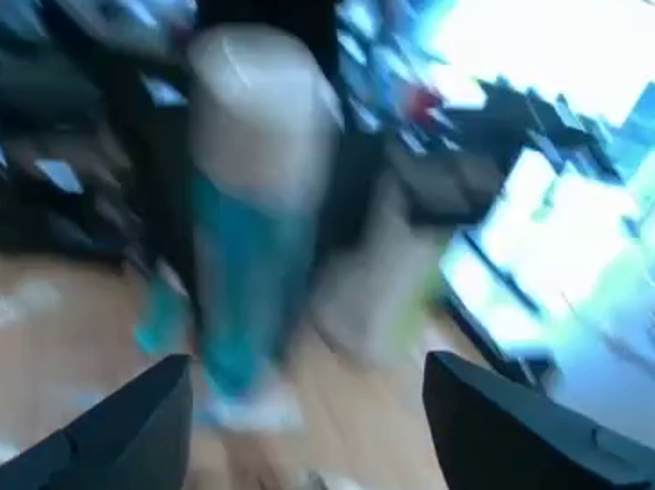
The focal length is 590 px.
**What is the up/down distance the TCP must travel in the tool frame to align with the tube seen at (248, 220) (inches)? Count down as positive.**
-1.0

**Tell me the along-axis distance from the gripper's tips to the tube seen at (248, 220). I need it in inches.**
0.7

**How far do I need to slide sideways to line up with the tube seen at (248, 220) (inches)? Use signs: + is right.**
-0.5

